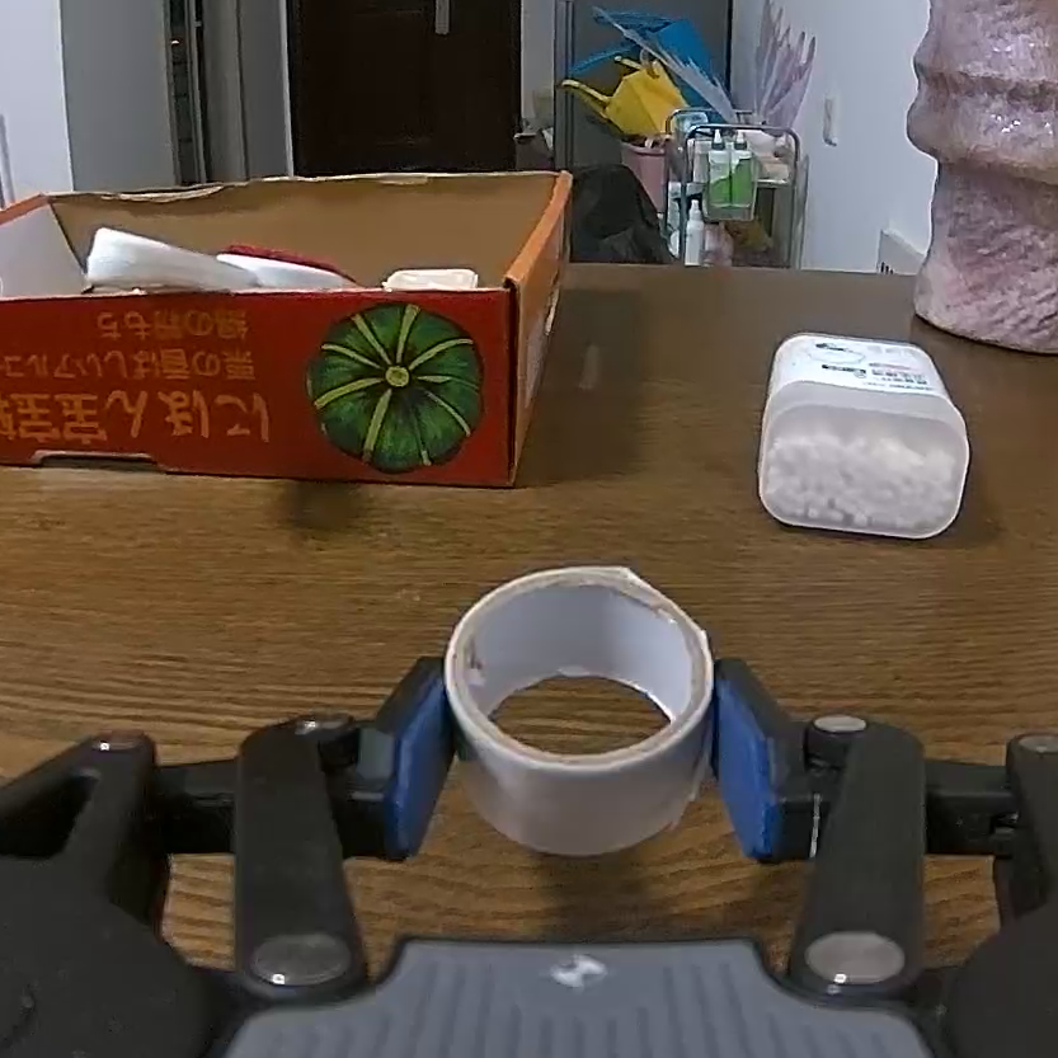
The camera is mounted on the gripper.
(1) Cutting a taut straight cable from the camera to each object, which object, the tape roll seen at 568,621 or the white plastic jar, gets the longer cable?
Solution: the white plastic jar
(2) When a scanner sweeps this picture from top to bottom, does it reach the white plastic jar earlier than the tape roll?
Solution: yes
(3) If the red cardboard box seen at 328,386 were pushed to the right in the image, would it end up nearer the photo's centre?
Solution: yes
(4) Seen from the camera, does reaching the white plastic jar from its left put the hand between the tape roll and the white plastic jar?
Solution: yes
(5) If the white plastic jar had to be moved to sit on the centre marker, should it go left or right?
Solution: left
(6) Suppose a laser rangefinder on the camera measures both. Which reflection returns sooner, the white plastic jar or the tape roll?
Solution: the tape roll
